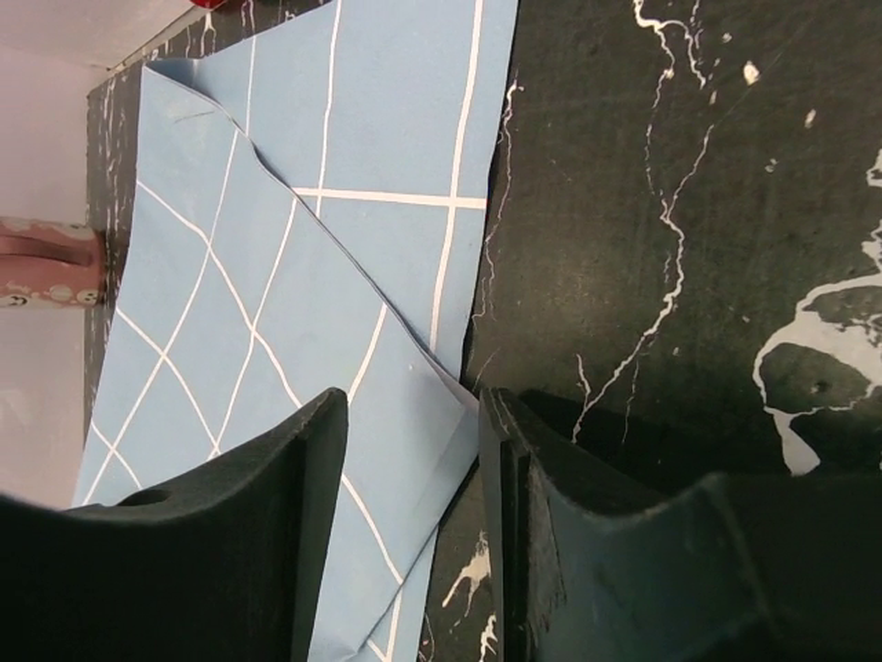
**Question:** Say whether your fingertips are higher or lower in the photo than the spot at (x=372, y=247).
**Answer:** lower

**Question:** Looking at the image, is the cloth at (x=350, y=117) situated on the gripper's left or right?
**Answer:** left

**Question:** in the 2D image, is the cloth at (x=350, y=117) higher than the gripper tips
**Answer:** yes

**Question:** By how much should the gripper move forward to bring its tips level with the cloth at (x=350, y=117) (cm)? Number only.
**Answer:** 11.3

